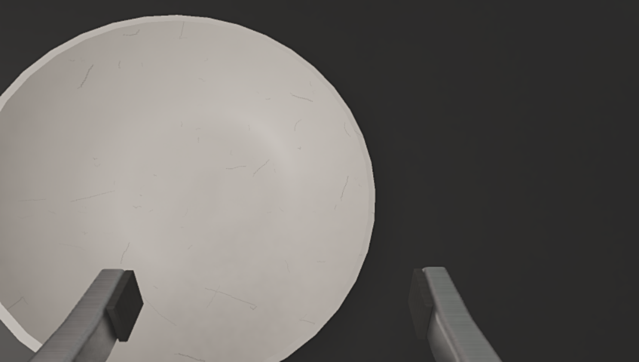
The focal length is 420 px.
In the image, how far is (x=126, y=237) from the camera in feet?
0.622

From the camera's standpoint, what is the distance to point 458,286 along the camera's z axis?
228 millimetres

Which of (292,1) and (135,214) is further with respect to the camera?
(292,1)

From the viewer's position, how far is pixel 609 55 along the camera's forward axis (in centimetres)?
31.8

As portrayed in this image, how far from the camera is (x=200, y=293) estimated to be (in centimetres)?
19.0

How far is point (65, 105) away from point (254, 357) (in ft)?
0.448

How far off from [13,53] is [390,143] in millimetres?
202

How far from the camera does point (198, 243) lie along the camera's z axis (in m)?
0.197

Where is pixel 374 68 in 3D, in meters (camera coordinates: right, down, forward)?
(0.034, -0.070, 0.259)

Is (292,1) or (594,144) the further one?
(594,144)

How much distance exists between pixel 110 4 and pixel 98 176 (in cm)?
10.0

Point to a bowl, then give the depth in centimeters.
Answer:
(181, 189), 20.2 centimeters

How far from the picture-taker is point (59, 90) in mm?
182

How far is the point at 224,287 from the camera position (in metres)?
0.193

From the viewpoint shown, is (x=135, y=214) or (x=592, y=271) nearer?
(x=135, y=214)

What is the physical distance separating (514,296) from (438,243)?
53 mm

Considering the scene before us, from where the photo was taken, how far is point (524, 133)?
27.3 cm

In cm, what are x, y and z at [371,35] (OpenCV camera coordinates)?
(3.3, -9.3, 26.6)
